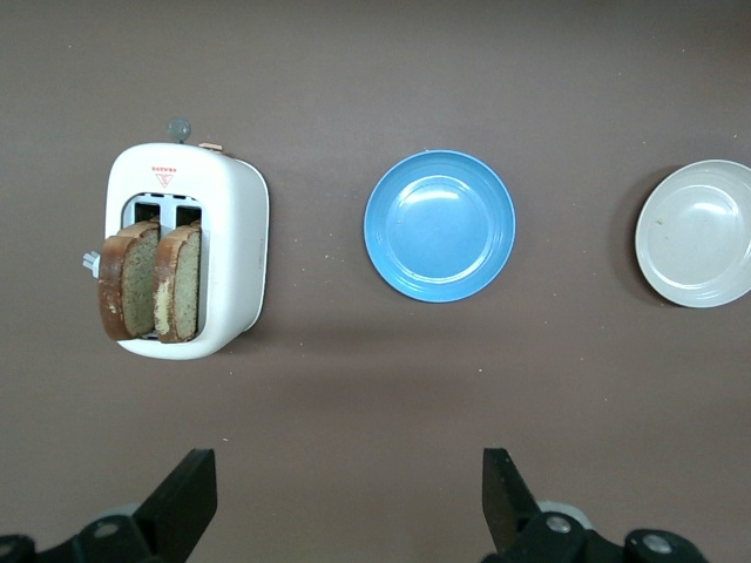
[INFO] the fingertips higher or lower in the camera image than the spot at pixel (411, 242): Lower.
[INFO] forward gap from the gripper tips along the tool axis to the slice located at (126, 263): 23.7 cm.
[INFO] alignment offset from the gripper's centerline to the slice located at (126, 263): Left by 21.2 cm; up by 6.2 cm.
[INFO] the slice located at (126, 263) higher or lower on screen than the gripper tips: Higher.
